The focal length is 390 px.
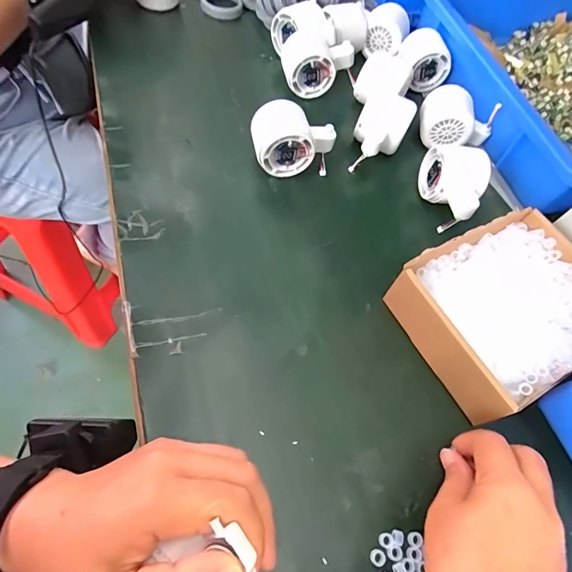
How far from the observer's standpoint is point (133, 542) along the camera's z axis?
6.96 inches

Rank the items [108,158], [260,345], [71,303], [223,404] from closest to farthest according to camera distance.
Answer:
1. [223,404]
2. [260,345]
3. [108,158]
4. [71,303]

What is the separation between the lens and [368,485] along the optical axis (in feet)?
0.919

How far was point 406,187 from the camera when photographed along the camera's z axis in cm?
44.9

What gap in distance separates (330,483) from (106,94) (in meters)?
0.459

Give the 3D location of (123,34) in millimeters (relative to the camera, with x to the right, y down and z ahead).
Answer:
(-208, -320, 502)

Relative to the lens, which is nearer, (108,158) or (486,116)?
(108,158)

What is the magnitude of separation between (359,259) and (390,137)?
0.453ft

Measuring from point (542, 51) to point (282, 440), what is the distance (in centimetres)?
65.4

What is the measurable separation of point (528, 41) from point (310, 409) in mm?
655

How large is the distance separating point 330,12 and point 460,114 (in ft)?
0.724

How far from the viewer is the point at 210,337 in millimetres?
315

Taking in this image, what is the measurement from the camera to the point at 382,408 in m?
0.311

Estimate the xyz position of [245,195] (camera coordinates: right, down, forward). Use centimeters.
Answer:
(-4.1, -9.2, 40.0)

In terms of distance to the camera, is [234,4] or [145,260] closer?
[145,260]

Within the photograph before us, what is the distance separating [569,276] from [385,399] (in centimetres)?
20.4

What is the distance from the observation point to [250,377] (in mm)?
306

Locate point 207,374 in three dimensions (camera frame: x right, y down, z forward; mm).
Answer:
(-60, 68, 300)

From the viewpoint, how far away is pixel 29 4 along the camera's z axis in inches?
15.95

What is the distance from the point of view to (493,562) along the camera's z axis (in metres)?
0.200

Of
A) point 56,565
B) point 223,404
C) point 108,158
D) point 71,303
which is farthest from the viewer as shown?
point 71,303

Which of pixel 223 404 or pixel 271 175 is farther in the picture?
pixel 271 175

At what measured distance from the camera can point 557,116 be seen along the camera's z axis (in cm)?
53.0
